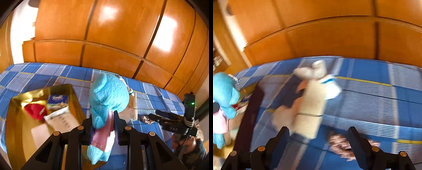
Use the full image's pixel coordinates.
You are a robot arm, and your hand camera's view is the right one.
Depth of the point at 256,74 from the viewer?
52.1 cm
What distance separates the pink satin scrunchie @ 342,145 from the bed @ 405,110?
17.3 cm
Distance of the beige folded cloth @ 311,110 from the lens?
17.9 cm
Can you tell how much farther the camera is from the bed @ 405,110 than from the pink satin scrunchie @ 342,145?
2.6 cm
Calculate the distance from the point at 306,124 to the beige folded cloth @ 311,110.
2.7 cm
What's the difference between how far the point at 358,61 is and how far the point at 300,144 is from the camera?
14.7 cm
